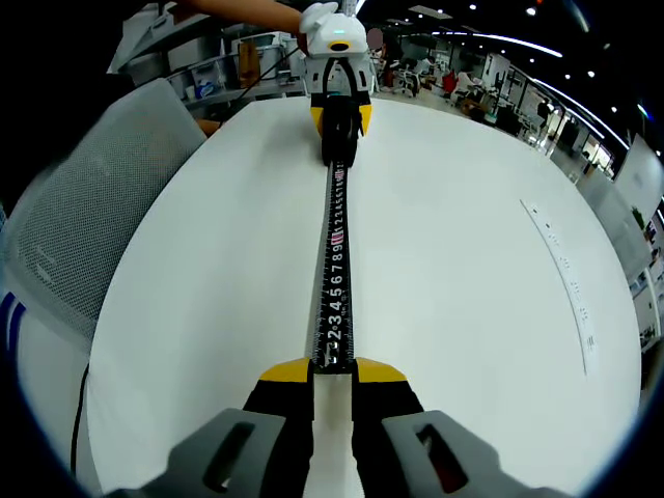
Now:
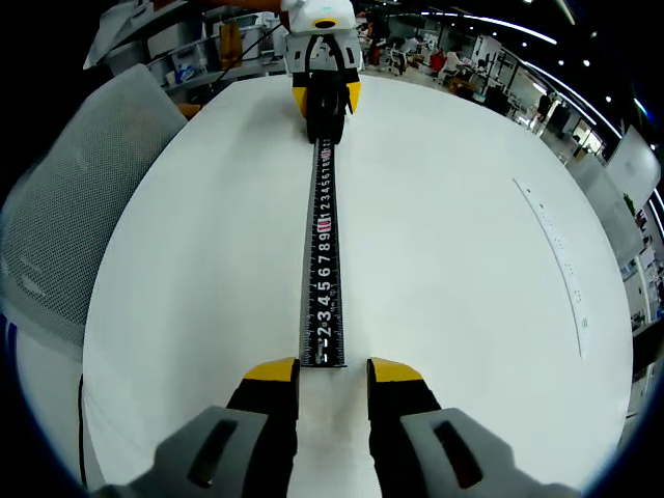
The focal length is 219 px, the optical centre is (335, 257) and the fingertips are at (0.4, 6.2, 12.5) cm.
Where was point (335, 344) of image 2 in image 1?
[344, 346]
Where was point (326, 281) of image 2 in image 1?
[338, 288]
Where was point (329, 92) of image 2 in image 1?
[343, 117]
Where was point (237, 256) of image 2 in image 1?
[253, 266]
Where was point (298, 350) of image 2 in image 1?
[307, 351]
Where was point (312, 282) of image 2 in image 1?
[325, 289]
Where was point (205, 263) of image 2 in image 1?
[222, 271]
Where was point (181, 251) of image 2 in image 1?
[198, 259]
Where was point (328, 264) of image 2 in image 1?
[340, 272]
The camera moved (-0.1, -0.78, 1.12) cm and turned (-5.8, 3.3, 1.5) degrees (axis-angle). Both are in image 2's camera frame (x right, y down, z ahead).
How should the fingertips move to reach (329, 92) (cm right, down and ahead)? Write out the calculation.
Match in image 1: (343, 117)
Lens distortion: too large to triangulate
Depth by eye ≈ 20.0 cm
Right of the camera ≈ -0.7 cm
Down from the camera ≈ -18.9 cm
Offset = (right, down, depth) − fingertips = (-0.7, -18.9, 20.0) − (0.4, 6.2, 12.5) = (-1.1, -25.1, 7.5) cm
If I closed now, would that point be between the fingertips? no
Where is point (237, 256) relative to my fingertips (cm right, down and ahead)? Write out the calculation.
Match in image 1: (253, 266)
Lens distortion: small
With the camera's turn undone = (253, 266) rotated by (5.8, -3.3, -1.5) degrees = (238, 246)
Disparity in y = 246 − 256 = -10 px
Pixels from centre = 246 − 257 = -11 px
Depth = (focal length × move down − pixels from centre × move ahead) ÷ disparity = (219 × (-0.78) − (-11) × 1.12) ÷ (-10) = (-170.82 − (-12.32)) ÷ (-10) = -158.5 ÷ (-10) = 15.8 cm
Right of the camera ≈ -7.7 cm
Down from the camera ≈ 0.0 cm
Offset = (right, down, depth) − fingertips = (-7.7, 0.0, 15.8) − (0.4, 6.2, 12.5) = (-8.1, -6.2, 3.3) cm
If I closed now, would that point be between the fingertips? no
